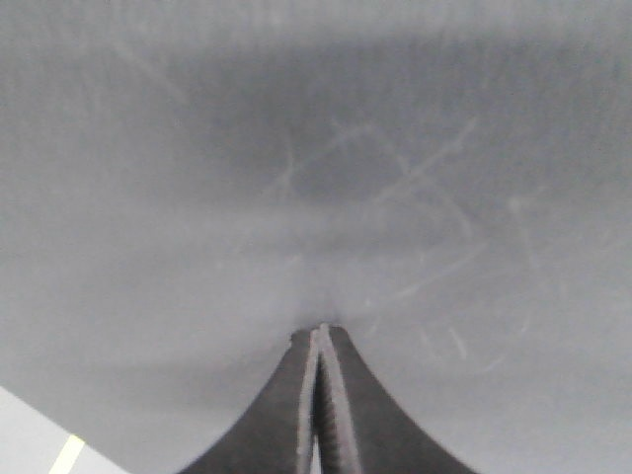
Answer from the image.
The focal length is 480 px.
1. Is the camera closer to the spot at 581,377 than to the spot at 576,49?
No
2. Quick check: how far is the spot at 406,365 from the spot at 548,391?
0.048 m
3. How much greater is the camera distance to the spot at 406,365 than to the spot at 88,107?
0.049 m
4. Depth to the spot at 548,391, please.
0.163 m
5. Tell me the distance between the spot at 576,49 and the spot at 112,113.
0.115 m
